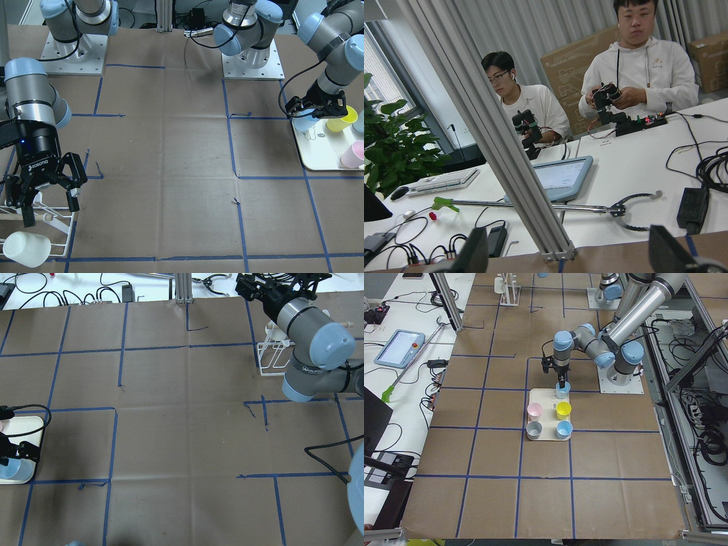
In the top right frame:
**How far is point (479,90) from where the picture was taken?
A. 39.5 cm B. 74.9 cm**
A

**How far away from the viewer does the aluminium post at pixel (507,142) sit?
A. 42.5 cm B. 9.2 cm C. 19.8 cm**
A

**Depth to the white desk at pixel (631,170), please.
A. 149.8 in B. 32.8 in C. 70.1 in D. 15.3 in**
B

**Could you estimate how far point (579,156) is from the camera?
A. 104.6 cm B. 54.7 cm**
A

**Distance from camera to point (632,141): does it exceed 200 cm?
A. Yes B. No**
B

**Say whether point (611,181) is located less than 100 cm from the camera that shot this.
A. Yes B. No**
A

